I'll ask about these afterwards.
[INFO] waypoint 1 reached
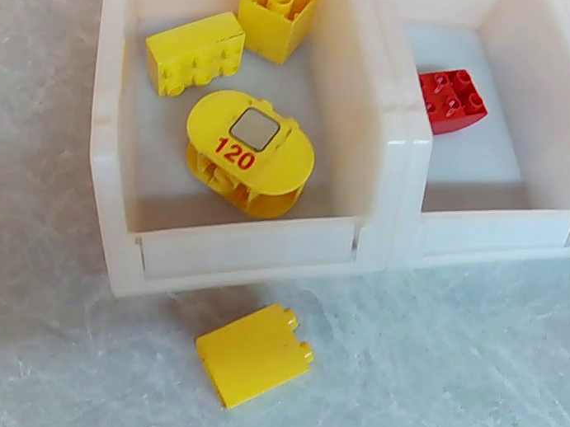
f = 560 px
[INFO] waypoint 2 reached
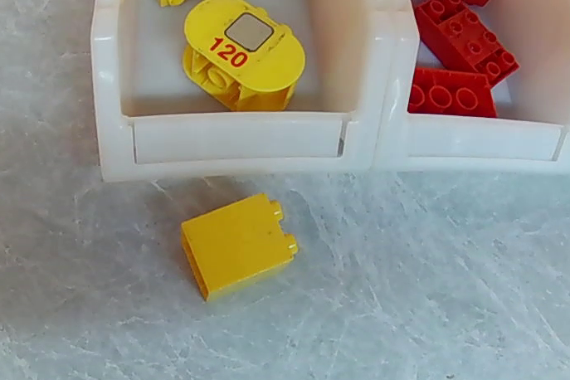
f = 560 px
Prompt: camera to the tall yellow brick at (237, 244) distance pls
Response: About 230 millimetres.

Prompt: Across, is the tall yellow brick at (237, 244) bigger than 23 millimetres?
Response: Yes.

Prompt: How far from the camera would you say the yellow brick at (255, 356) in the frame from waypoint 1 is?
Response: About 228 millimetres.

